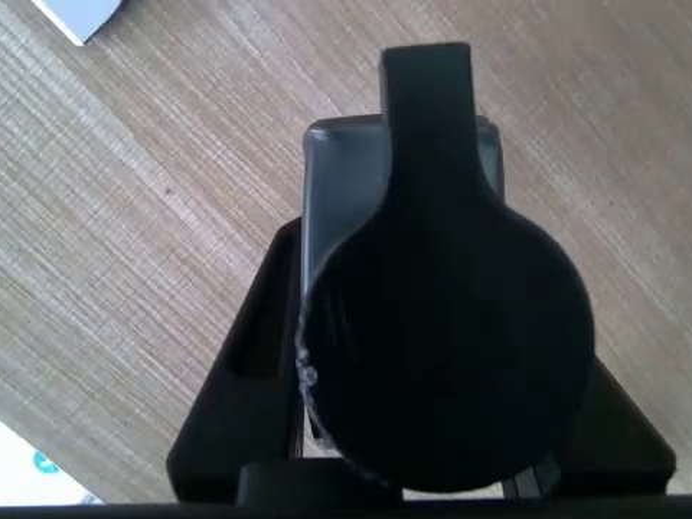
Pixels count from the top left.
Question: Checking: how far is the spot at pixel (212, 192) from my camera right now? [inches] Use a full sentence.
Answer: The spot at pixel (212, 192) is at a depth of 8 in.

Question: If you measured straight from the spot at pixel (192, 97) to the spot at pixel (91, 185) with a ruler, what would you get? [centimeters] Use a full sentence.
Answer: In the real scene, the spot at pixel (192, 97) and the spot at pixel (91, 185) are separated by 6 cm, point to point.

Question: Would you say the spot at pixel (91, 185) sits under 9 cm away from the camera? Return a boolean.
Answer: False

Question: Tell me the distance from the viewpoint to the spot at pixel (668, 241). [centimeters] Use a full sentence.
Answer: Along the camera's viewing axis, the spot at pixel (668, 241) is 25 cm out.

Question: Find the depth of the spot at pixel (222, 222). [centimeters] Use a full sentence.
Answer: From the viewpoint of this photo, the spot at pixel (222, 222) is 22 cm away.

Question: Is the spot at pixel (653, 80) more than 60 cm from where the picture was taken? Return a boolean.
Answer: False

